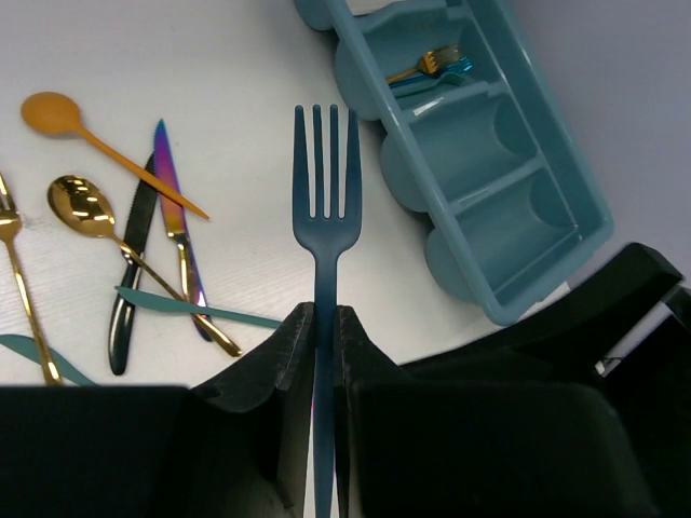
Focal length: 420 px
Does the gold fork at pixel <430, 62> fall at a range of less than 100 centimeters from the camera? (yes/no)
yes
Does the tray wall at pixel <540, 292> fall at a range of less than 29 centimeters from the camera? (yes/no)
no
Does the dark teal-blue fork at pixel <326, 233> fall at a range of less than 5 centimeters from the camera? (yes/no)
no
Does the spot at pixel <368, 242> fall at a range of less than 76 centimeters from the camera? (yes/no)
yes
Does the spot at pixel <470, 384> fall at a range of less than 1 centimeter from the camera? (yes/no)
no
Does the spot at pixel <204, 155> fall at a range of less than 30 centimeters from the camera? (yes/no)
no
